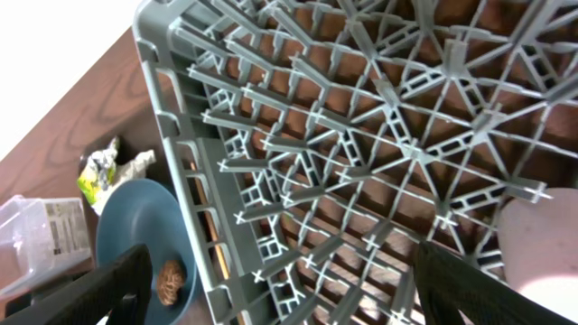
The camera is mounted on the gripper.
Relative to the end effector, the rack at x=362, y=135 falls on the right.
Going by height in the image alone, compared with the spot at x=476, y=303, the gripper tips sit higher.
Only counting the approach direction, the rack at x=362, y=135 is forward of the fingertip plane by 0.21 meters.
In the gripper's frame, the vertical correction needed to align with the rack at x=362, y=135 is 0.03 meters down.
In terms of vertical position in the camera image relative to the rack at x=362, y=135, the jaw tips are further down.
